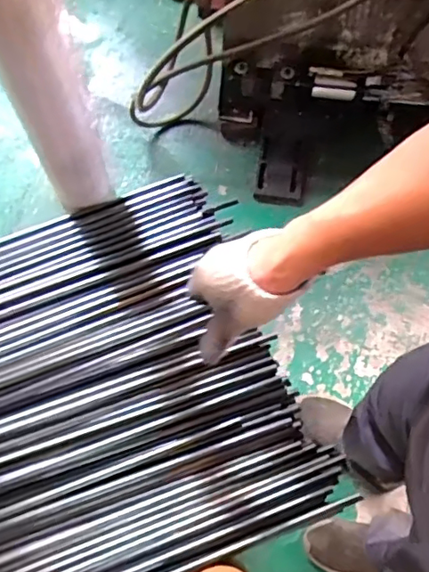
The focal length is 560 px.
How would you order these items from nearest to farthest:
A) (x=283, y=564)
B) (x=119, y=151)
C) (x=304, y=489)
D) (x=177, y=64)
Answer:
(x=304, y=489), (x=283, y=564), (x=177, y=64), (x=119, y=151)

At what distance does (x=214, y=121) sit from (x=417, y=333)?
824mm

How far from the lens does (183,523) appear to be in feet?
2.375

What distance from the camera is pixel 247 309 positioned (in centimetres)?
52.0

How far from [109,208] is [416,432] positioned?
548mm

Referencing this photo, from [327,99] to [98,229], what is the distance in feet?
2.992

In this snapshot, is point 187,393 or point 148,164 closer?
point 187,393

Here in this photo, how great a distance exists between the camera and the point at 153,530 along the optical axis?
0.732 meters

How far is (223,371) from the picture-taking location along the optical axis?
0.769 metres

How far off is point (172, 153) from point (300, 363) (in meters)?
0.716

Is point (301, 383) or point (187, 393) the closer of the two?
point (187, 393)

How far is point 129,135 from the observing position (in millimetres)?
1641

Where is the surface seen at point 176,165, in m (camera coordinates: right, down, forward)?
(-0.114, -0.362, 1.666)

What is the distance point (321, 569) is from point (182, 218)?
877 mm

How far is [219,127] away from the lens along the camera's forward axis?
1.641 metres

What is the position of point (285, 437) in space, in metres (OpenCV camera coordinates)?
(0.093, 0.201, 0.750)

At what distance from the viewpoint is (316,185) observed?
1.592 meters

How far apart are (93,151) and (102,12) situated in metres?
1.288

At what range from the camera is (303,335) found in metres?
1.441

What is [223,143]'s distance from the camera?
1.643 metres

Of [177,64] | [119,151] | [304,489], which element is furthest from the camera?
[119,151]

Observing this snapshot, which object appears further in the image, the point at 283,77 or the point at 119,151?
the point at 119,151

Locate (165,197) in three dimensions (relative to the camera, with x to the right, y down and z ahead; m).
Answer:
(-0.073, -0.133, 0.836)
